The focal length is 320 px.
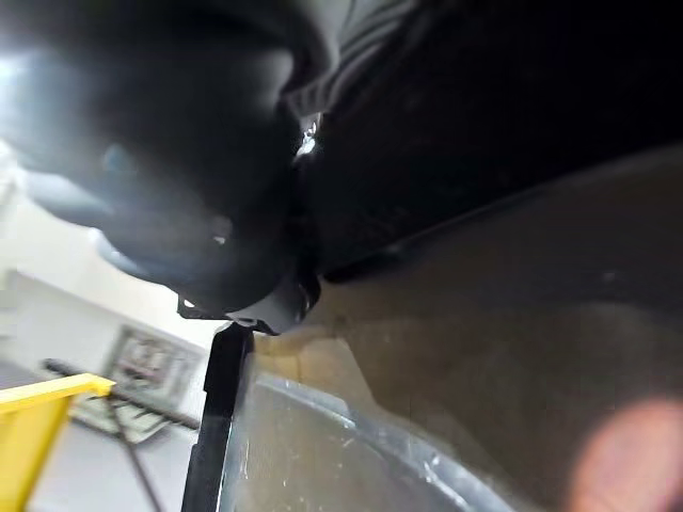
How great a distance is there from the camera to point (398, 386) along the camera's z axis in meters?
0.081

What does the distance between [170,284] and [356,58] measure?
0.198 ft

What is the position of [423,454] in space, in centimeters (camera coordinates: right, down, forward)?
(2.0, 4.2, 7.3)

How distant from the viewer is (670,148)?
0.043m

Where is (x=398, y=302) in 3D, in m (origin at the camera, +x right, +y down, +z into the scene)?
(0.016, 0.008, 0.080)

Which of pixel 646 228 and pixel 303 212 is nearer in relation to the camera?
pixel 646 228

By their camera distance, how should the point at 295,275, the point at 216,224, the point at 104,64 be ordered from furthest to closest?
the point at 295,275 > the point at 216,224 > the point at 104,64

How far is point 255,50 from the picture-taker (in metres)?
0.044

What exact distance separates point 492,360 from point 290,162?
5.5cm

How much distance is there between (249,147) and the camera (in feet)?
0.177

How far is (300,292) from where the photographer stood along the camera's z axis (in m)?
0.092

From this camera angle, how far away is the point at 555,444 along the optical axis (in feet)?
0.166

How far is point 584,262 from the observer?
0.167 feet

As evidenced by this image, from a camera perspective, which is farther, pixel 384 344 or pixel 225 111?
pixel 384 344

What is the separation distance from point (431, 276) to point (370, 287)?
0.019 meters

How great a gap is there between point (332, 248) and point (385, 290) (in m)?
0.018

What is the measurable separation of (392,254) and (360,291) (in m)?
0.017

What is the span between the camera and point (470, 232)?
0.064m

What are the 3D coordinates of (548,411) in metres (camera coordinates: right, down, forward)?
(0.035, 0.023, 0.052)

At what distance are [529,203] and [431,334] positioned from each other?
3.4 cm

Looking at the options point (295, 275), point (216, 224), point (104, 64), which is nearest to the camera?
point (104, 64)

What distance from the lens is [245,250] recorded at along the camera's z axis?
0.068m
